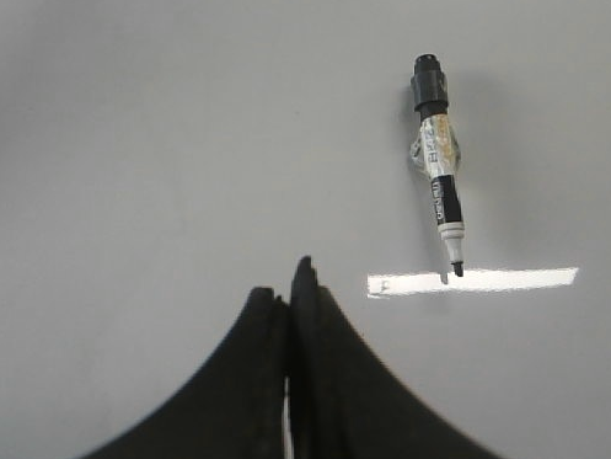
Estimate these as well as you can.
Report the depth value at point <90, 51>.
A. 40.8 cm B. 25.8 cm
A. 40.8 cm
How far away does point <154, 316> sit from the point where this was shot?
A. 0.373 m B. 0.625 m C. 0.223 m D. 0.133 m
A. 0.373 m
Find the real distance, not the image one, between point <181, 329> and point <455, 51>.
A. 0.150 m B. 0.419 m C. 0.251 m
C. 0.251 m
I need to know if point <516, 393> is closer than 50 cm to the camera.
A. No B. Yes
B. Yes
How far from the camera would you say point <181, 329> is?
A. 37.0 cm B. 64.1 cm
A. 37.0 cm
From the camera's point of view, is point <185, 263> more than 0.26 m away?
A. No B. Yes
B. Yes
